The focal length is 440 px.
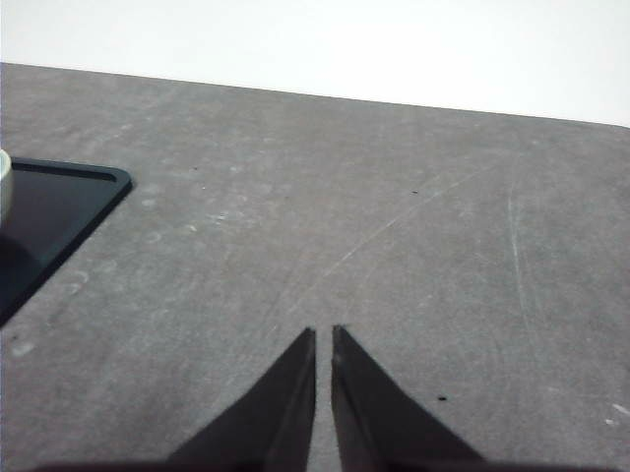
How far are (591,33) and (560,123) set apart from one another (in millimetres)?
127

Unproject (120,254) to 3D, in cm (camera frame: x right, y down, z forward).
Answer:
(-15.2, 1.4, 33.4)

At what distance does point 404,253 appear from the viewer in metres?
0.366

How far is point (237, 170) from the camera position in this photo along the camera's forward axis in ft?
1.527

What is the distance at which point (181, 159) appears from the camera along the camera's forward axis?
0.474 metres

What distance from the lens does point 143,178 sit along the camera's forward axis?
1.418ft

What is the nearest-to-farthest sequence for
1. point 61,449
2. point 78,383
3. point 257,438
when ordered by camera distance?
point 257,438
point 61,449
point 78,383

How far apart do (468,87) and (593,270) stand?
404 millimetres

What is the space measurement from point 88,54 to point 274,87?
0.293 m

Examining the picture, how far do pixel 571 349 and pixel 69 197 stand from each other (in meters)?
0.406

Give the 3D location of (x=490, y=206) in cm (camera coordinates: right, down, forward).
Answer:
(16.7, -2.9, 44.5)

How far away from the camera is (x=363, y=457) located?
0.253ft

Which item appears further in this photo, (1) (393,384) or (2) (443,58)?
(2) (443,58)

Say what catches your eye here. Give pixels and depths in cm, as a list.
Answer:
- tray (49, 216): 35.9 cm

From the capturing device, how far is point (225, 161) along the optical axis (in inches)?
18.86

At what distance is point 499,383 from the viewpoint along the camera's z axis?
0.863 feet

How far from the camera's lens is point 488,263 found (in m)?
0.363

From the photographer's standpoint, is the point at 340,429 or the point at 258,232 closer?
the point at 340,429
